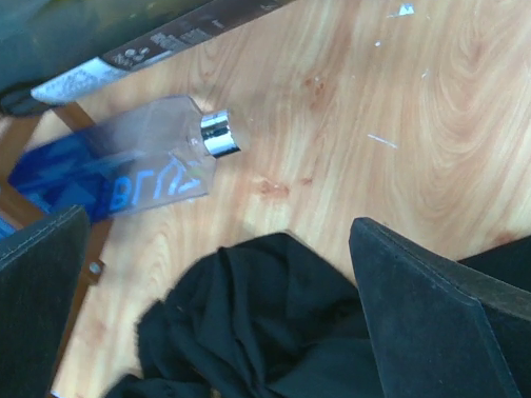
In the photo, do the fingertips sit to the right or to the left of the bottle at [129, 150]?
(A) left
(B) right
B
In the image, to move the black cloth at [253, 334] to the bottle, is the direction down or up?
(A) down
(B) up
B
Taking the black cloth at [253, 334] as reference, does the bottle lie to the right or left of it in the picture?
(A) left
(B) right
A
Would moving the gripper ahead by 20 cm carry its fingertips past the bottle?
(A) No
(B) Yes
B
